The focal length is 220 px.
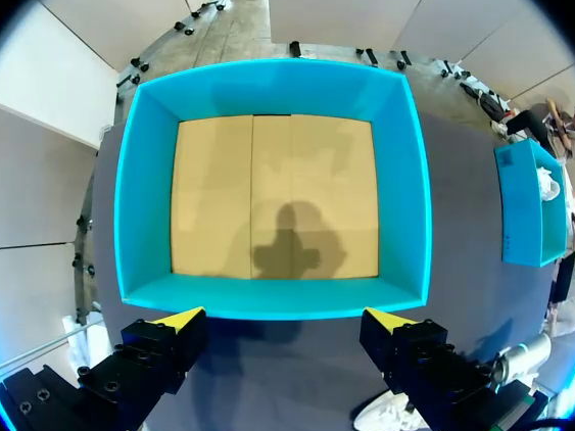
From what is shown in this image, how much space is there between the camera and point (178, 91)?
0.250 m

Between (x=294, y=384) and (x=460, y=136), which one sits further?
(x=460, y=136)

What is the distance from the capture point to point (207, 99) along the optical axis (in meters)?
0.286

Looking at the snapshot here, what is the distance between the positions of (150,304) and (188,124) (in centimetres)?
31.1

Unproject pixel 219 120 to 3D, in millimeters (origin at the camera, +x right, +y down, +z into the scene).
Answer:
(-121, -172, 346)

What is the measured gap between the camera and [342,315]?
0.651 ft

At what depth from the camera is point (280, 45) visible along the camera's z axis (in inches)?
46.05

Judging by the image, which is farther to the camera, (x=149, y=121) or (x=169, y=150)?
(x=169, y=150)

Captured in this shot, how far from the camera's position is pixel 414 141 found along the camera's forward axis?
221mm

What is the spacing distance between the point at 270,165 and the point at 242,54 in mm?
1359

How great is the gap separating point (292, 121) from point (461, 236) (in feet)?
1.349

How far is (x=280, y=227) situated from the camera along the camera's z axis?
13.36 inches

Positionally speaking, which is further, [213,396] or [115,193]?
[213,396]

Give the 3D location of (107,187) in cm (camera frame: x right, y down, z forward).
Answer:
(-38.4, -6.8, 34.2)

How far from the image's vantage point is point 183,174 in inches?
13.41

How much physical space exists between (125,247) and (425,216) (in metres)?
0.358

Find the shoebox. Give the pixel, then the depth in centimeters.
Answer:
(277, 296), 25.0 centimeters

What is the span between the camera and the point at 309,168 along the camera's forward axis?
346 millimetres
